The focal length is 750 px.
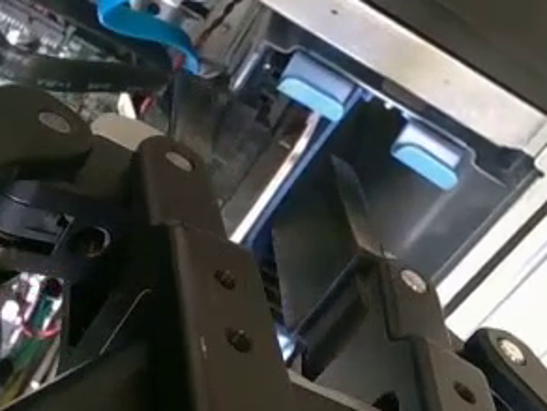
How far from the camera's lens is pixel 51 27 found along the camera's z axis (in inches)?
12.09

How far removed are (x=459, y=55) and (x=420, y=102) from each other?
1.8cm

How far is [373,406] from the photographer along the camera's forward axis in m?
0.106

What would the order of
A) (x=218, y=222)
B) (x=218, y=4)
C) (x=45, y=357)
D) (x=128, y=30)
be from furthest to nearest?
(x=45, y=357), (x=218, y=4), (x=128, y=30), (x=218, y=222)

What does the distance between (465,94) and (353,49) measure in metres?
0.025

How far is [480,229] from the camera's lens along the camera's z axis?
0.594 ft

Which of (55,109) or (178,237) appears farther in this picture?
(55,109)

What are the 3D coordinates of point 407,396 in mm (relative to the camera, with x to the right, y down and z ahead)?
(17, 24, 97)

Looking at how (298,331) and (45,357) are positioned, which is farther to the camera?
(45,357)

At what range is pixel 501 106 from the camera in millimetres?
157

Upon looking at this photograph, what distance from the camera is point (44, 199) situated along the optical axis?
0.105 metres

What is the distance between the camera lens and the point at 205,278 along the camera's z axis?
9.0cm

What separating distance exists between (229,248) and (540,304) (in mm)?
322

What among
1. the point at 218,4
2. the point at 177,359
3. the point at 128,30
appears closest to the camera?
the point at 177,359

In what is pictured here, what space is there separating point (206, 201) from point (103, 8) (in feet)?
0.231

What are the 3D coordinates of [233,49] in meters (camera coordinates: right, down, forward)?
(-0.012, -0.045, 0.214)

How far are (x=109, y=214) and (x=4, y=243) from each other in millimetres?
17

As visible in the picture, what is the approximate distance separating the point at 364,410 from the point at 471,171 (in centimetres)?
10.0

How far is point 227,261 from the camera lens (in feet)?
0.316

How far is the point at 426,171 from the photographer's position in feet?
0.578

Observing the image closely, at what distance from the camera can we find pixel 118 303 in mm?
104

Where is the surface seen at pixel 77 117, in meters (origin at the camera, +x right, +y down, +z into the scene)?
(-0.032, -0.014, 0.119)
